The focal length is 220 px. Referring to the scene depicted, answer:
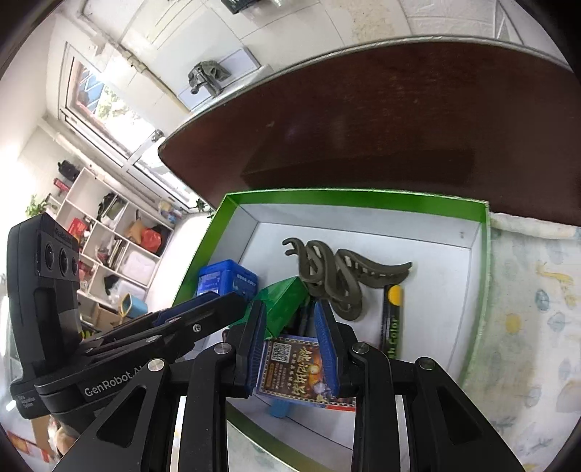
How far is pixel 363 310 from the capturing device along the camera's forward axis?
0.183 meters

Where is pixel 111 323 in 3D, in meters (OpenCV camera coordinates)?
(-1.587, 0.674, 1.455)

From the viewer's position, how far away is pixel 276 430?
13.1 centimetres

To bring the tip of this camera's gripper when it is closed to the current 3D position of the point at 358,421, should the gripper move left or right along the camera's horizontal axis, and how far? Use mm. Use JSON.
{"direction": "right", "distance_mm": 20}

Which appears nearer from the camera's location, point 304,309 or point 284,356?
point 284,356

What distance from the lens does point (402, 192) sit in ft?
0.461

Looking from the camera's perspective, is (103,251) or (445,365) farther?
(103,251)

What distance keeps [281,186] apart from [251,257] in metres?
0.100

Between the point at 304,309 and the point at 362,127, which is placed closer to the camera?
the point at 362,127

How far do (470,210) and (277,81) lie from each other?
16.0 cm

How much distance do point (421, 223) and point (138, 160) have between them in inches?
74.69

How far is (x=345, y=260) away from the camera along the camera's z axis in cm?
18.7

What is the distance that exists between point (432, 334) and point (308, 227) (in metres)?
0.175

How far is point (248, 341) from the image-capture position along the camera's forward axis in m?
0.083

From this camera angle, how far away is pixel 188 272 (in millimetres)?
242

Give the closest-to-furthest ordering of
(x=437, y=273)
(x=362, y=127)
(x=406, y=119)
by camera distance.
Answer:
1. (x=406, y=119)
2. (x=362, y=127)
3. (x=437, y=273)

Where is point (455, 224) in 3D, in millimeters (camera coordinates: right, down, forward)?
(130, -19, 139)

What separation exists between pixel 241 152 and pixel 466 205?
205 millimetres

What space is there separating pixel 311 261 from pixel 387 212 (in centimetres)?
7.9

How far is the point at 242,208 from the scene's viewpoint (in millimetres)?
285

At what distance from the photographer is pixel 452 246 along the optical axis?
0.161m

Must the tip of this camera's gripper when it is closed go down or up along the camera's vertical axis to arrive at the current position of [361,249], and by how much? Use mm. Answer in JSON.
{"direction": "up", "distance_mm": 35}

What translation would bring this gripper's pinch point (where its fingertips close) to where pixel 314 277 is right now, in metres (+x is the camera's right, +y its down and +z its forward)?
(0.020, -0.013, 0.054)

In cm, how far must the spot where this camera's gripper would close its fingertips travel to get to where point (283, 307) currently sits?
5.2

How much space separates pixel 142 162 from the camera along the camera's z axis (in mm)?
1418

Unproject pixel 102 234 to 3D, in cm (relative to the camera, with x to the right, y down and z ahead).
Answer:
(-160.0, -11.7, 142.9)

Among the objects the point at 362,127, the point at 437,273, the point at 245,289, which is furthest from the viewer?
the point at 245,289
